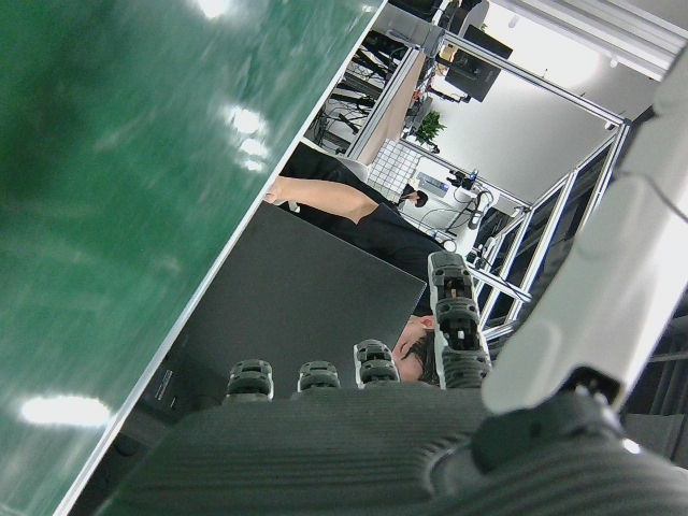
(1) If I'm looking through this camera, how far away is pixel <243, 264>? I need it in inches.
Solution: 23.1 inches.
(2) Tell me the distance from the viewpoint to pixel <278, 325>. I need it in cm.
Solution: 57.8 centimetres.
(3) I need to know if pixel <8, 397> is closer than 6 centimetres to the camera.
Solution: No.
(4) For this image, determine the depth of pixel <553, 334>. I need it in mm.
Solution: 74 millimetres.
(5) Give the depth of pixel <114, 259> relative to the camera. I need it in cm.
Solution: 15.7 centimetres.
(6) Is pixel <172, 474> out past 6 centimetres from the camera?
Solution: Yes.
